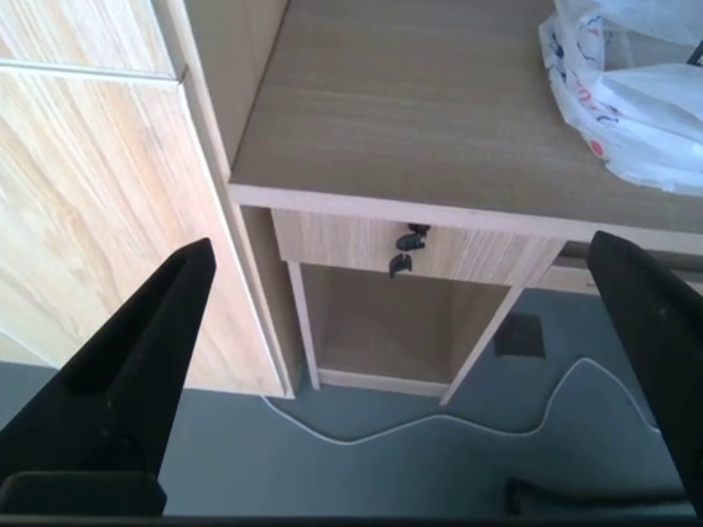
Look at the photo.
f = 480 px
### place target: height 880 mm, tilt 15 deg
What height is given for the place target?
880 mm

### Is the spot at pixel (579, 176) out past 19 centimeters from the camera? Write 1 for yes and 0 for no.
1

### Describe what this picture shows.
Two dark gripper fingers frame a view down onto a light wood desk with a drawer and an open compartment below it, a pale wood cabinet on the left, a white plastic bag on the desktop, and a cable on the grey floor.

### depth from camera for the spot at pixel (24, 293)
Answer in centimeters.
60.4

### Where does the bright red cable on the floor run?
The cable on the floor is white, not red, and it curves across the floor below the desk.

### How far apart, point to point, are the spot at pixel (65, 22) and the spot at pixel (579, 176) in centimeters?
41.5

